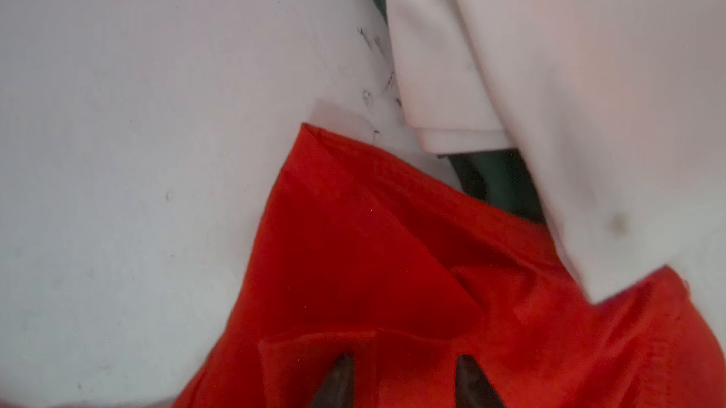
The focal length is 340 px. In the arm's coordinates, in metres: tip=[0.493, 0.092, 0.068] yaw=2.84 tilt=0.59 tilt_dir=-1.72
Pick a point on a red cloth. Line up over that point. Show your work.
Red cloth: pixel (431, 270)
Where the gripper would land: (412, 319)
Offset right in the image ~ 0.009 m
Offset up in the image ~ 0.021 m
Image right, in the arm's axes = (cos(yaw), sin(yaw)) = (cos(2.84), sin(2.84)) = (-0.955, 0.297)
Image up, in the arm's axes = (-sin(yaw), cos(yaw)) = (-0.297, -0.955)
Move = offset right * image right + offset up * image up = 0.009 * (-0.955, 0.297) + 0.021 * (-0.297, -0.955) = (-0.015, -0.017) m
Goal = tip + move = (0.493, 0.092) + (-0.015, -0.017) = (0.478, 0.075) m
Length of the move = sqrt((-0.015)**2 + (-0.017)**2) = 0.023 m
Lined up already (within 0.02 m)? 0.023 >= 0.02, so no
